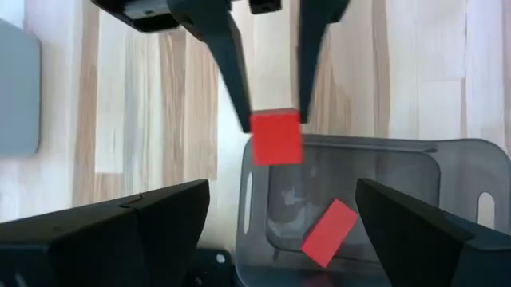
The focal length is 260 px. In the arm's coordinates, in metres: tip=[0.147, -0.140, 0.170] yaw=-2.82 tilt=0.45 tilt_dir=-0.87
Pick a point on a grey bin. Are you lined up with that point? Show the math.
Grey bin: pixel (447, 163)
Where the gripper would land: (297, 173)
Gap right in the picture ≈ 0.151 m
Gap up in the picture ≈ 0.011 m
Picture right, in the arm's axes = (cos(yaw), sin(yaw)) = (cos(-2.82), sin(-2.82)) = (-0.949, -0.316)
Picture up, in the arm's axes = (-sin(yaw), cos(yaw)) = (0.316, -0.949)
Move = gap right · picture right + gap up · picture up = 0.151 · (-0.949, -0.316) + 0.011 · (0.316, -0.949) = (-0.140, -0.058) m
Goal = tip + move = (0.147, -0.140) + (-0.140, -0.058) = (0.007, -0.198) m
Length of the move = √((-0.140)² + (-0.058)²) = 0.152 m
Lined up (within 0.02 m)? 0.152 ≥ 0.02, so no
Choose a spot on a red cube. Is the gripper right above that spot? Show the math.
Red cube: pixel (276, 137)
Where the gripper would land: (297, 173)
Gap right in the picture ≈ -0.008 m
Gap up in the picture ≈ 0.027 m
Picture right, in the arm's axes = (cos(yaw), sin(yaw)) = (cos(-2.82), sin(-2.82)) = (-0.949, -0.316)
Picture up, in the arm's axes = (-sin(yaw), cos(yaw)) = (0.316, -0.949)
Move = gap right · picture right + gap up · picture up = -0.008 · (-0.949, -0.316) + 0.027 · (0.316, -0.949) = (0.016, -0.023) m
Goal = tip + move = (0.147, -0.140) + (0.016, -0.023) = (0.163, -0.163) m
Length of the move = √(0.016² + (-0.023)²) = 0.028 m
Lined up (within 0.02 m)? 0.028 ≥ 0.02, so no
